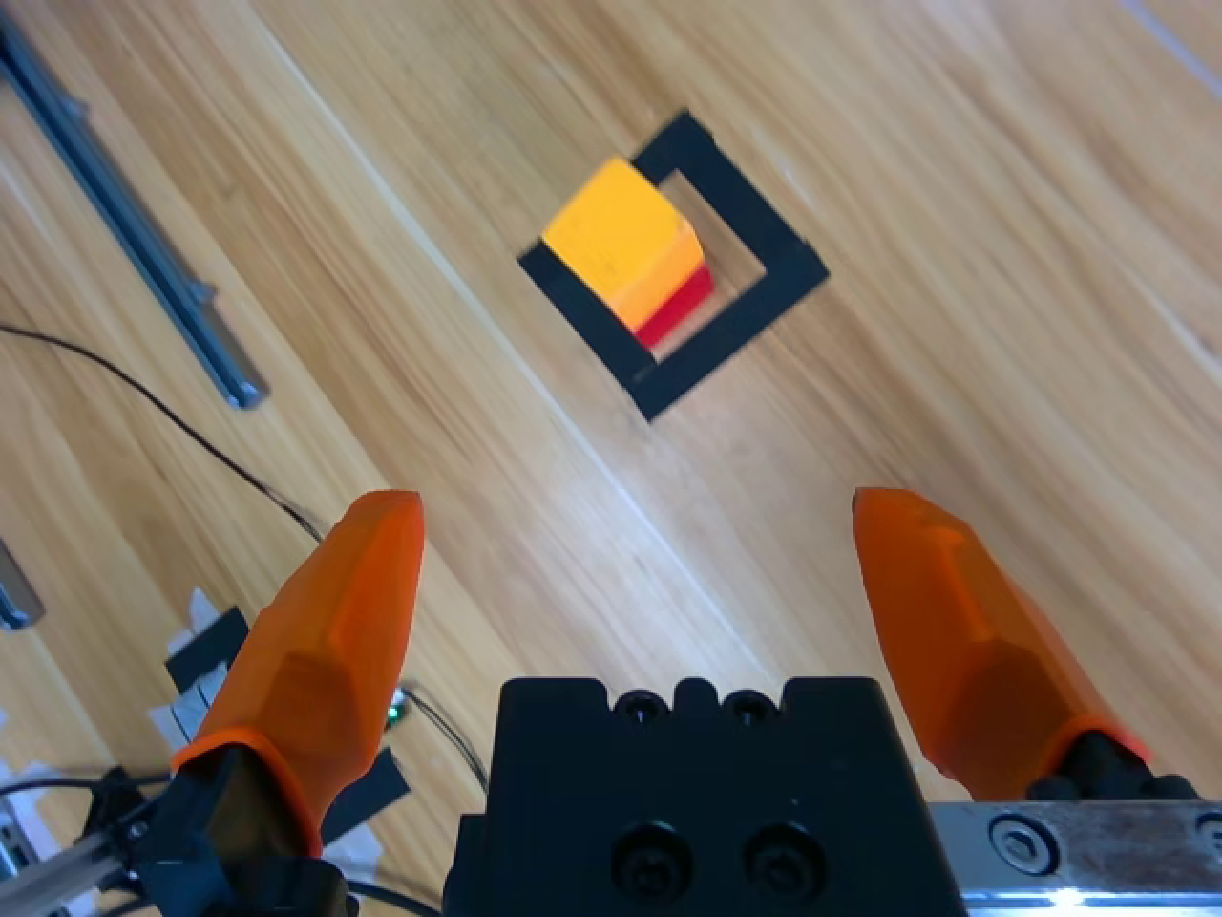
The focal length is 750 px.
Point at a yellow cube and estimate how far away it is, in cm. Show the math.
Position in the image: (621, 237)
Endpoints: (578, 193), (675, 291)
Size in the image = √((675 − 578)² + (291 − 193)²) = 138 px
Actual size ≈ 5.1 cm
Distance from the camera = focal length × actual size ÷ size in the image = 750 × 5.1 ÷ 138 = 27.7 cm
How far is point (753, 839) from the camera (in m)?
0.07
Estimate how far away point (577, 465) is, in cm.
34.8
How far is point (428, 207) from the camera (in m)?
0.36
